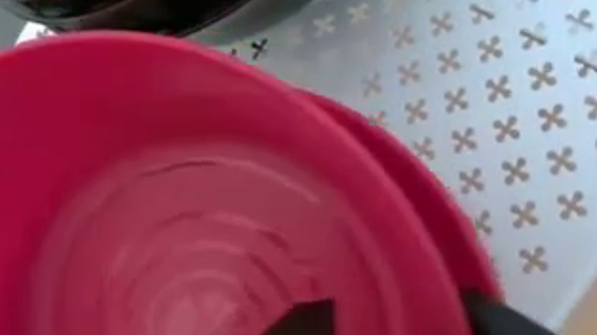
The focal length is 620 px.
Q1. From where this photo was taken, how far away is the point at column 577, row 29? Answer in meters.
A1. 0.15 meters from the camera.

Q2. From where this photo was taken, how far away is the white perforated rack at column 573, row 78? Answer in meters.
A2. 0.15 meters from the camera.

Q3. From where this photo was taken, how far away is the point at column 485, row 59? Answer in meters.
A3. 0.16 meters from the camera.

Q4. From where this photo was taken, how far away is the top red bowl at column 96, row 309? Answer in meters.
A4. 0.12 meters from the camera.

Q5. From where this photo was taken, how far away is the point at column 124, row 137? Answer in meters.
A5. 0.11 meters from the camera.

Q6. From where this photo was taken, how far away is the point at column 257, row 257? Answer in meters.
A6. 0.11 meters from the camera.

